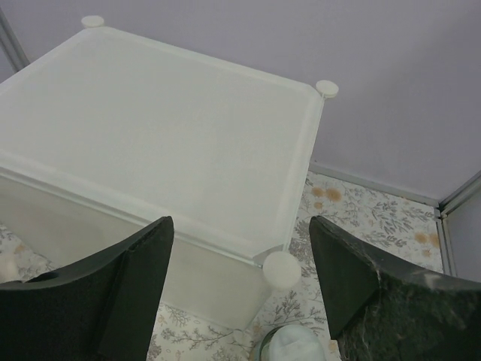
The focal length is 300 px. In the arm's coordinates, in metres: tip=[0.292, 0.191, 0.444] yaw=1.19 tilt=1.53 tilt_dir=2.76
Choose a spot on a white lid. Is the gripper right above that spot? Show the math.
White lid: pixel (152, 129)
Going straight down, the gripper lands at: (215, 352)
Error right in the picture ≈ -0.097 m
Error up in the picture ≈ 0.191 m
Picture right, in the arm's axes = (cos(yaw), sin(yaw)) = (cos(1.19), sin(1.19)) = (0.372, 0.928)
Picture up, in the arm's axes = (-sin(yaw), cos(yaw)) = (-0.928, 0.372)
Move = error right * picture right + error up * picture up = -0.097 * (0.372, 0.928) + 0.191 * (-0.928, 0.372) = (-0.213, -0.019) m
Target = tip + move = (0.292, 0.191) + (-0.213, -0.019) = (0.079, 0.172) m
Distance to move = sqrt((-0.213)^2 + (-0.019)^2) = 0.214 m
Lined up (within 0.02 m)? 0.214 >= 0.02, so no
